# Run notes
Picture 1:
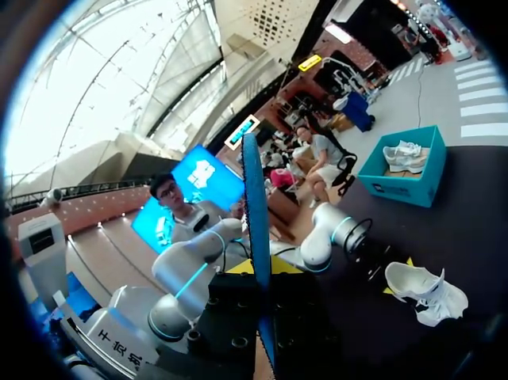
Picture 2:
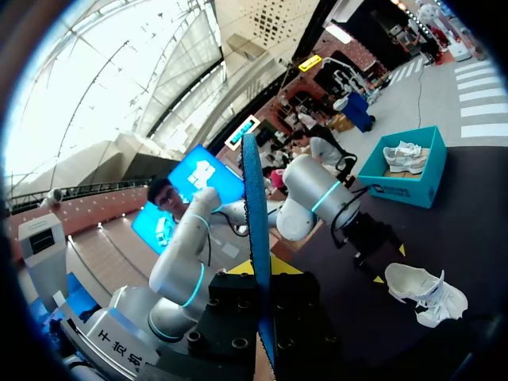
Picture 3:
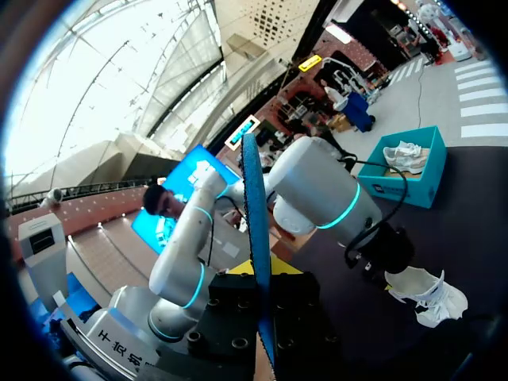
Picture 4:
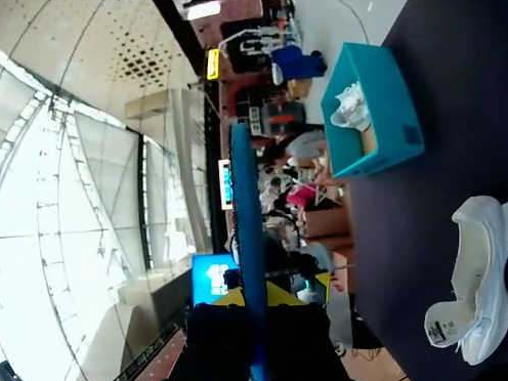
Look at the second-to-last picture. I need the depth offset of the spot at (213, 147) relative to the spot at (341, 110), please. The spot at (213, 147) is farther by 371 centimetres.
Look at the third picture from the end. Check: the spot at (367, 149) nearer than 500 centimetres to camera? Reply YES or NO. YES
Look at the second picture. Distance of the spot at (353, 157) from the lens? Close to 189 centimetres.
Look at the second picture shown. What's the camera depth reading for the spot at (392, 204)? Estimated at 56 centimetres.
